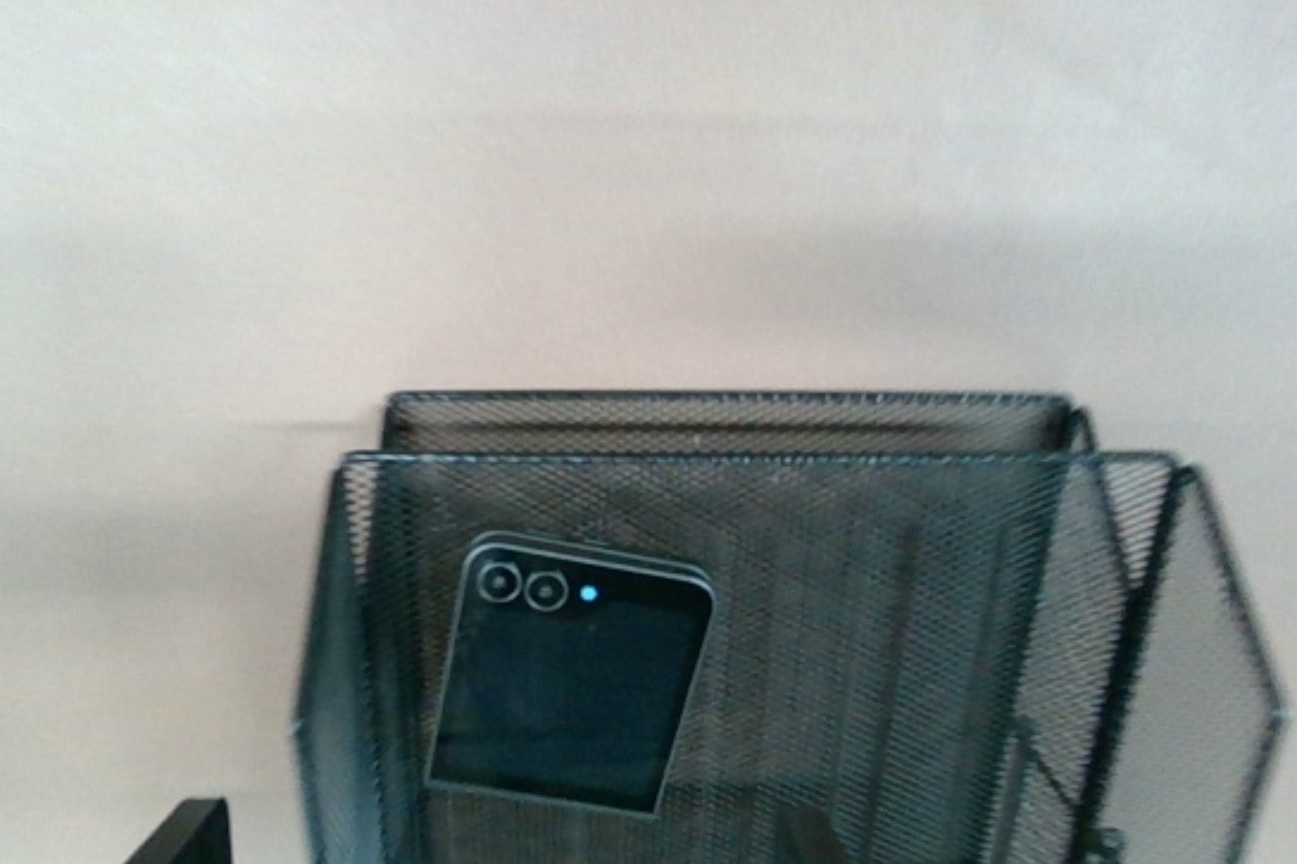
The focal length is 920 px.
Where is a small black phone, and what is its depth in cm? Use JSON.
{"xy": [567, 674], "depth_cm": 26.7}
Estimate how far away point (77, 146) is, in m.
0.29
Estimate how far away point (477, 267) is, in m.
0.31
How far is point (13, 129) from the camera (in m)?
0.29
